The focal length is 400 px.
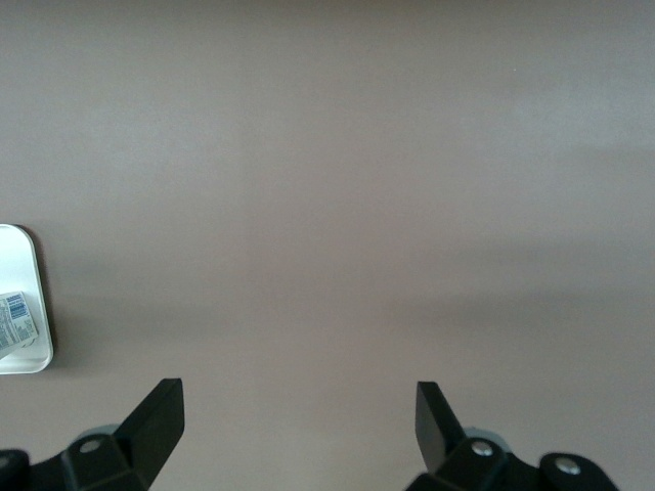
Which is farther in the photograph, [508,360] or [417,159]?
[508,360]

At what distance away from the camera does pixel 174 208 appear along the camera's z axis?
53.8 cm

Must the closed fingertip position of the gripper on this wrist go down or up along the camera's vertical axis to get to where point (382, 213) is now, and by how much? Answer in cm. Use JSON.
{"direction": "up", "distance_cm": 10.5}

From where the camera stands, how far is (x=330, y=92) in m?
0.506

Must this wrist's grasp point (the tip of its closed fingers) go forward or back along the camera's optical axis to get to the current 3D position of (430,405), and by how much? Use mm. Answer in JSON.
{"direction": "back", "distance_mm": 37}

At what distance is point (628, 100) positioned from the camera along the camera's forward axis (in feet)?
1.635

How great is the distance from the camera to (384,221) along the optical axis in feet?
1.749

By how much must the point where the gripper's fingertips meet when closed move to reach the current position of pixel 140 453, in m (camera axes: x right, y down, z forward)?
(-0.045, 0.001, -0.048)

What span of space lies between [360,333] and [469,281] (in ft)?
0.548

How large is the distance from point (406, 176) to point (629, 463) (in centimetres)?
54.6

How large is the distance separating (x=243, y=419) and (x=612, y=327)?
549 mm

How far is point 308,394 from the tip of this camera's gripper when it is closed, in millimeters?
446

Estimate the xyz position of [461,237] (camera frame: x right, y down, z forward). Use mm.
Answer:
(177, -12, 534)

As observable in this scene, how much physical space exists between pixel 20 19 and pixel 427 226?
0.585 m

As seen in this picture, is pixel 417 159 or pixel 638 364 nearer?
pixel 417 159

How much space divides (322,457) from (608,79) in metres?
0.653

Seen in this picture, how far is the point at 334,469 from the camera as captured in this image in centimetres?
60.3

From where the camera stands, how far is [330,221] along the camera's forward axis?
535mm

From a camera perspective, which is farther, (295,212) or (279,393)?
(279,393)

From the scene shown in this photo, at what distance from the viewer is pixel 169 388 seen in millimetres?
138

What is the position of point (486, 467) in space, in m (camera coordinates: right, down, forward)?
(0.039, 0.055, 0.097)

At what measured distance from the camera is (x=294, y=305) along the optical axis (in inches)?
21.92

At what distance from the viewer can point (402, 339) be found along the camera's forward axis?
1.842ft

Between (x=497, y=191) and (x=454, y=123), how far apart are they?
0.107 m

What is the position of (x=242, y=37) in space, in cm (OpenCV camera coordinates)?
(-11.1, -26.5, 49.7)
